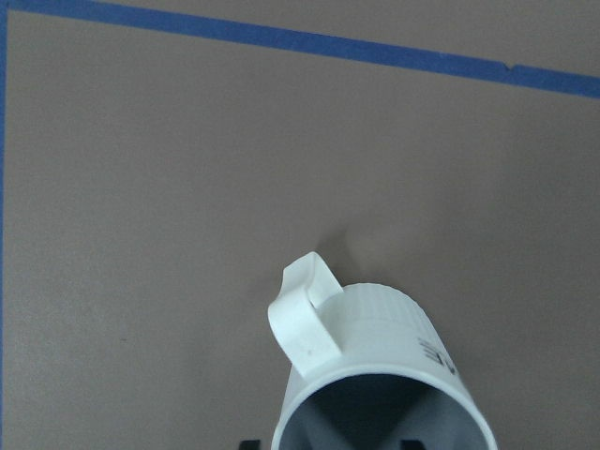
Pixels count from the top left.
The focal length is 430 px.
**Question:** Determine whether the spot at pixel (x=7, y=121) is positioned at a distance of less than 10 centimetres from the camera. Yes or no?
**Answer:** No.

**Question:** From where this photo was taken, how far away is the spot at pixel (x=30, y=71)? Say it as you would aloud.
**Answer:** Twenty-four centimetres.

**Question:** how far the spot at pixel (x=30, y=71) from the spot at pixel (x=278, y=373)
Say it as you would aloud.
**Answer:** Twenty-two centimetres.

